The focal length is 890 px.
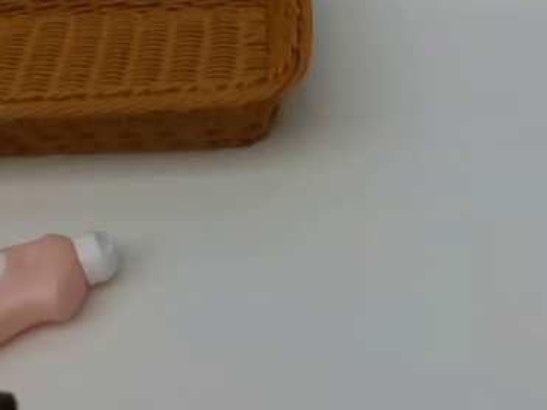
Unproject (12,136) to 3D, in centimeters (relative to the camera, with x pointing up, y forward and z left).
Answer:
(4.1, 53.1, 15.5)

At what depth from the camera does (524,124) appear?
21.77 inches

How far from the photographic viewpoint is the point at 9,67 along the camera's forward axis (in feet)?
2.025

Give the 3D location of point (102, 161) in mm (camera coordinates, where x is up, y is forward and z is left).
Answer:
(27, 559, 107)

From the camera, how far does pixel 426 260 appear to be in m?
0.482

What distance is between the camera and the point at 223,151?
0.556m

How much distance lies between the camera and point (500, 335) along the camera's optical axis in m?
0.444

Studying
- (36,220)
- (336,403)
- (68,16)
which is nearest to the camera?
(336,403)

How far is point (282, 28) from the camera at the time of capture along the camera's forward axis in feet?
1.861

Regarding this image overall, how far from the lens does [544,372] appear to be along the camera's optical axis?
0.428 m

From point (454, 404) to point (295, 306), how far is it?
9.7 cm

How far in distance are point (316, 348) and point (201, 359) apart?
0.058 m

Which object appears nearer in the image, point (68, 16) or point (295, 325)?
point (295, 325)

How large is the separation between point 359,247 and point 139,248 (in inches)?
4.90

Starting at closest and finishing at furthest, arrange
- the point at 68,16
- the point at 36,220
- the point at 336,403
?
the point at 336,403, the point at 36,220, the point at 68,16

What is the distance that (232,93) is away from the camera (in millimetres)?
488

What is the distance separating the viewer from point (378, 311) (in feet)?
1.511

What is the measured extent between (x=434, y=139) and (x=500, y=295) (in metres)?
0.125

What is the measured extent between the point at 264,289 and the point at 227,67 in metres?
0.189

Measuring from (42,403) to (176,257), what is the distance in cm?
10.7

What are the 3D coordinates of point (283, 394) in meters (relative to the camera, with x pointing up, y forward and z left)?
(-0.092, 0.431, -0.005)

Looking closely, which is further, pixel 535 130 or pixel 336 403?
pixel 535 130
